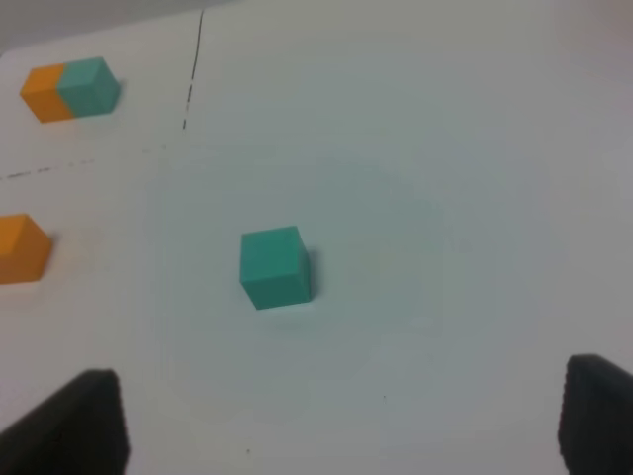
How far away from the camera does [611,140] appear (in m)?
0.460

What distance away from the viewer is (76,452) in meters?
0.099

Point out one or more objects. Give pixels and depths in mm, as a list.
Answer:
- teal cube (275,268): 400 mm
- orange cube (20,248): 469 mm

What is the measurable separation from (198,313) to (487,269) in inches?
8.14

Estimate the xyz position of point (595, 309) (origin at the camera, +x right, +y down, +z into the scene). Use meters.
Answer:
(0.176, 0.042, 0.376)

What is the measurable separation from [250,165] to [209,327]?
0.529 feet

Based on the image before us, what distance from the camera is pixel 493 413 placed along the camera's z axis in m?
0.349

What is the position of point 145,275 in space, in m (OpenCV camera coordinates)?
(-0.131, 0.027, 0.466)

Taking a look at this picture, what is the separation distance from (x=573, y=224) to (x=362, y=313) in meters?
0.160

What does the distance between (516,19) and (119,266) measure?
43.1cm

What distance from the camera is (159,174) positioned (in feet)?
1.764

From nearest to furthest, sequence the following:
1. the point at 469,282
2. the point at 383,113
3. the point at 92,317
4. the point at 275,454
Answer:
the point at 275,454 → the point at 469,282 → the point at 92,317 → the point at 383,113

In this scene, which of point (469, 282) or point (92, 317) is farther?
point (92, 317)

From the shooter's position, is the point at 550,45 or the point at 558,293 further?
the point at 550,45

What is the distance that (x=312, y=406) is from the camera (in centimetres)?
37.3

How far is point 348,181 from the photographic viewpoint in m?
0.487

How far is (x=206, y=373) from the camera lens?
40.2 cm

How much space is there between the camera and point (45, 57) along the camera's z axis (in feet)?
2.313
